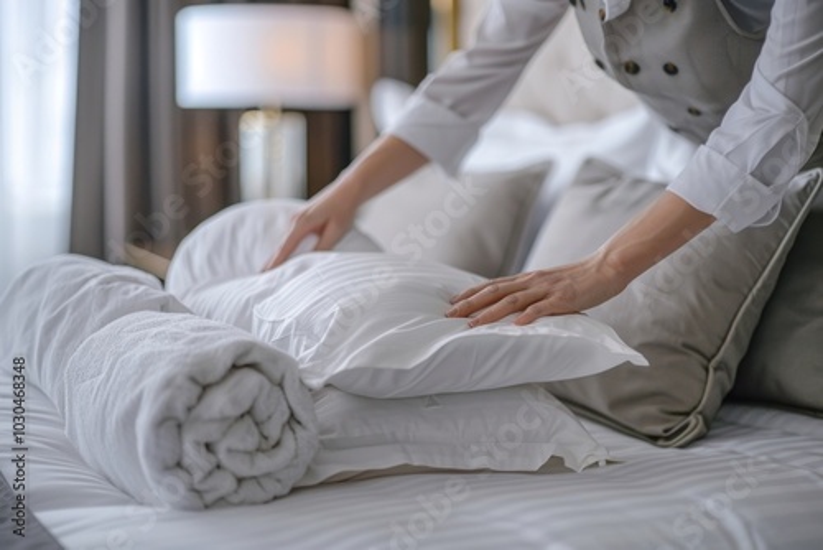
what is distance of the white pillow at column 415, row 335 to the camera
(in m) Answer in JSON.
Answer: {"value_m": 1.457}
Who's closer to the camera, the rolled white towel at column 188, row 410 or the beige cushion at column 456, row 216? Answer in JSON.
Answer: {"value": "rolled white towel"}
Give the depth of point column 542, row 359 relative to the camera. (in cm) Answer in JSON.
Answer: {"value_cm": 146.9}
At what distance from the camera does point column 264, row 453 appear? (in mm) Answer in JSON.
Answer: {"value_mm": 1372}
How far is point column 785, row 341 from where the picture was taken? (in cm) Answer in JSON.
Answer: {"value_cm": 170.3}
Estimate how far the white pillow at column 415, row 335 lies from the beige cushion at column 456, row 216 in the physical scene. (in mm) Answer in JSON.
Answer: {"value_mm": 774}
